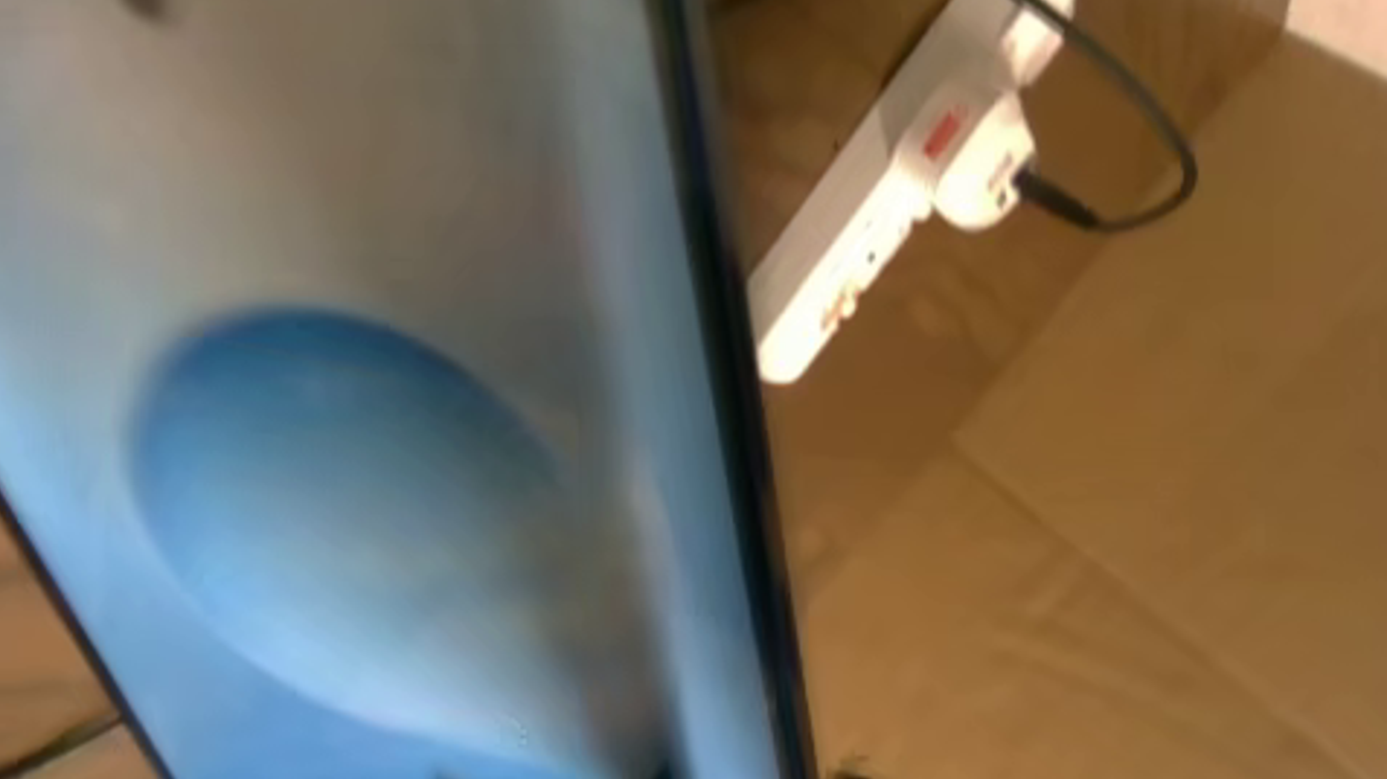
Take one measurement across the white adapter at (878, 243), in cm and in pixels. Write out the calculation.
Physical size: about 18.4 cm
Opposite edges: (780, 382), (1039, 20)
Size in the image = sqrt((1039 - 780)^2 + (382 - 20)^2) = 445 px
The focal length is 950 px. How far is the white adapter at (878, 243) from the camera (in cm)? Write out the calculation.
Depth = focal length * physical size / size in the image = 950 * 18.4 / 445 = 39.3 cm
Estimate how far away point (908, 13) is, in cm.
36.2
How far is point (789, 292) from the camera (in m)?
0.396
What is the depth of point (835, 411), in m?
0.588
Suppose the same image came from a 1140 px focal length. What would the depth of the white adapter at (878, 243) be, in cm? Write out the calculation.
Depth = focal length * physical size / size in the image = 1140 * 18.4 / 445 = 47.1 cm
